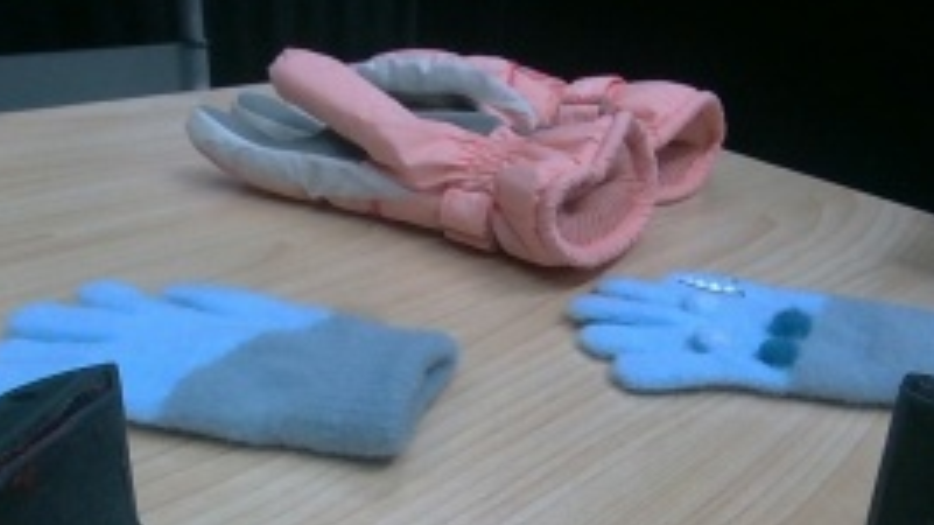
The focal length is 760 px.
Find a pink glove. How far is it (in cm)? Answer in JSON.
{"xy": [540, 197], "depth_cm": 27.5}
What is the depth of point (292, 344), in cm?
23.0
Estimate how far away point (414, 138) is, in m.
0.312
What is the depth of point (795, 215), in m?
0.396
